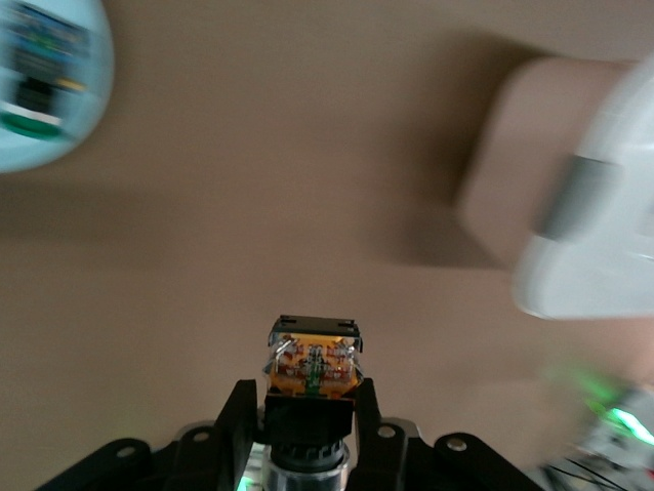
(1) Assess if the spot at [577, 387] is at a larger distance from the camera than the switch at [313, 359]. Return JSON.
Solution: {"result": true}
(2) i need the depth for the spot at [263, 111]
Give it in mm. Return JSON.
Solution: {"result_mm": 337}
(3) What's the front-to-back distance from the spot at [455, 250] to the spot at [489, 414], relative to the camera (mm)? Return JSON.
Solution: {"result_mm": 258}
